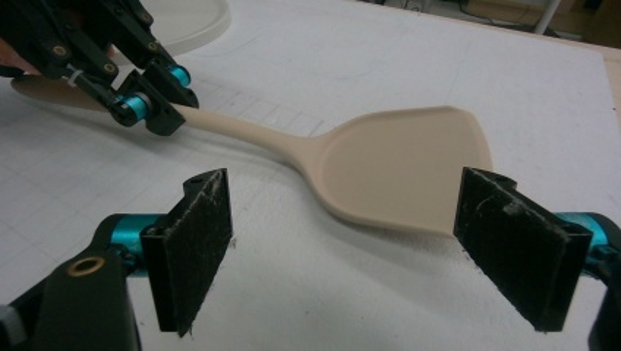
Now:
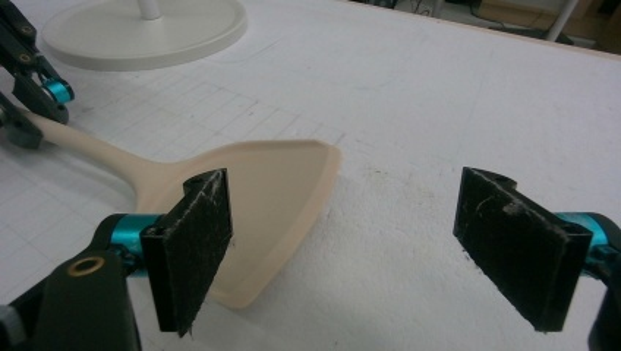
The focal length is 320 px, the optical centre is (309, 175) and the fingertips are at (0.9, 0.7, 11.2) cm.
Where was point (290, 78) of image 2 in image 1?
[271, 70]
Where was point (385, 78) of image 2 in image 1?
[365, 68]
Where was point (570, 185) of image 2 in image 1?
[538, 164]
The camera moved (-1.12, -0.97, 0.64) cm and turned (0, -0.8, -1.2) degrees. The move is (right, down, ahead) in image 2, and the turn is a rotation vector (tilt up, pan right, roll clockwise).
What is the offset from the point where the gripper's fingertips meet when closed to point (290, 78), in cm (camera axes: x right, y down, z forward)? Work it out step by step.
Match in image 1: (271, 70)
Lens distortion: small
Without the rotation = (271, 70) rotated by (0, 0.8, 1.2) degrees = (278, 69)
Disparity in x = 278 − 290 = -12 px
Pixels from centre = 278 − 309 = -31 px
Depth = (focal length × move right − pixels from centre × move ahead) ÷ disparity = (320 × (-1.12) − (-31) × 0.64) ÷ (-12) = (-358.4 − (-19.84)) ÷ (-12) = -338.56 ÷ (-12) = 28.2 cm
Right of the camera = (x − centre x) × depth ÷ focal length = (290 − 309) × 28.2 ÷ 320 = -1.7 cm
Down from the camera = (y − centre y) × depth ÷ focal length = (78 − 175) × 28.2 ÷ 320 = -8.5 cm
Offset = (right, down, depth) − fingertips = (-1.7, -8.5, 28.2) − (0.9, 0.7, 11.2) = (-2.6, -9.2, 17.0) cm
Between the fingers? no
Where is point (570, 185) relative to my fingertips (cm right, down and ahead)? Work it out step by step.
Match in image 1: (538, 164)
Lens distortion: small
Without the rotation = (538, 164) rotated by (0, 0.8, 1.2) degrees = (545, 169)
Disparity in x = 545 − 570 = -25 px
Pixels from centre = 545 − 309 = 236 px
Depth = (focal length × move right − pixels from centre × move ahead) ÷ disparity = (320 × (-1.12) − 236 × 0.64) ÷ (-25) = (-358.4 − 151.04) ÷ (-25) = -509.44 ÷ (-25) = 20.4 cm
Right of the camera ≈ 16.8 cm
Down from the camera ≈ 0.6 cm
Offset = (right, down, depth) − fingertips = (16.8, 0.6, 20.4) − (0.9, 0.7, 11.2) = (15.9, -0.1, 9.2) cm
Between the fingers? no
